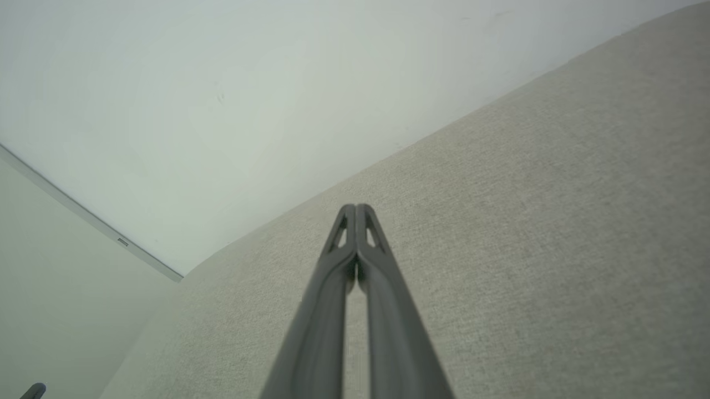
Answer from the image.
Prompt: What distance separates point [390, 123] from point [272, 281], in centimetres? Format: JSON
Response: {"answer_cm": 40.2}

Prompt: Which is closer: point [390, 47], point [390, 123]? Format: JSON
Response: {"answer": "point [390, 47]"}

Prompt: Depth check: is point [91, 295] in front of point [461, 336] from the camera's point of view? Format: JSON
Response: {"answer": false}

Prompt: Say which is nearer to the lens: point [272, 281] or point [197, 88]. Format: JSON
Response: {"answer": "point [272, 281]"}

